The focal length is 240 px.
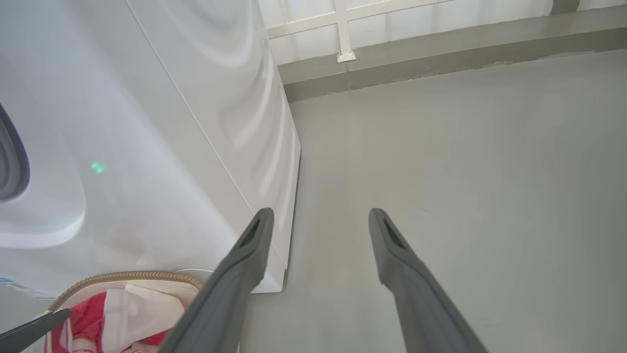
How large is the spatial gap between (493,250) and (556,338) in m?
0.14

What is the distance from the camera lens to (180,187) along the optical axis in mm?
233

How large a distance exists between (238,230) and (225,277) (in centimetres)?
23.5

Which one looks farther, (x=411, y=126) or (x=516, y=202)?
(x=411, y=126)

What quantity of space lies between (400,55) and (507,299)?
90.2 cm

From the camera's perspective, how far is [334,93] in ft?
3.16

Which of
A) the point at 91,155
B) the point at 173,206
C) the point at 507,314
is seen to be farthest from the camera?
the point at 507,314

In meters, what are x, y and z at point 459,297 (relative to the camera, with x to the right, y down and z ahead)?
(0.228, 0.160, 0.374)

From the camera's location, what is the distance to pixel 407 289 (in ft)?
0.23

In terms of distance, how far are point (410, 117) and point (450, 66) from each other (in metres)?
0.34

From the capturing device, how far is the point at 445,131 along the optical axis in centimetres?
66.8

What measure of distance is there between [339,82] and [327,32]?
24.9 centimetres

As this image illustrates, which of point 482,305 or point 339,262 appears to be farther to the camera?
point 339,262

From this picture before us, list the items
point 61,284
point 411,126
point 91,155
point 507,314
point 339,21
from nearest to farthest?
point 91,155, point 507,314, point 61,284, point 411,126, point 339,21

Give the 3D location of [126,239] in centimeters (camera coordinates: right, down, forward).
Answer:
(-23.8, 5.5, 30.3)

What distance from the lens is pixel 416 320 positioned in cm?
6.2

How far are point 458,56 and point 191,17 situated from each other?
94.5 centimetres

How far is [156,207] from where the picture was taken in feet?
0.84

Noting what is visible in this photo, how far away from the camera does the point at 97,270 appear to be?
0.38 meters

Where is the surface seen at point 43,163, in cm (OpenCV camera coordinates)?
(-28.0, -3.3, 23.9)

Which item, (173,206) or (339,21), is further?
(339,21)

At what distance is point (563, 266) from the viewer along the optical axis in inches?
14.52

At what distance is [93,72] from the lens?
156 millimetres
